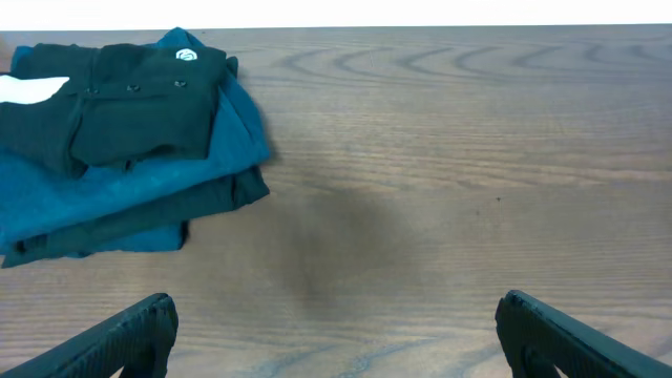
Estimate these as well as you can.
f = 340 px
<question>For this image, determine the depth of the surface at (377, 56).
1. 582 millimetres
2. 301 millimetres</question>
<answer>1. 582 millimetres</answer>
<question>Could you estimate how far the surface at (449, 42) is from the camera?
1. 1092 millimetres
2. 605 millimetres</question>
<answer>2. 605 millimetres</answer>
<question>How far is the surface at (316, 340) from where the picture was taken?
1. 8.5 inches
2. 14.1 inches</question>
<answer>2. 14.1 inches</answer>
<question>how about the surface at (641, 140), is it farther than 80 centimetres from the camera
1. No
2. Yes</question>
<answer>1. No</answer>
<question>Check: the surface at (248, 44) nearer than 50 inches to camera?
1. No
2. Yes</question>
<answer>2. Yes</answer>
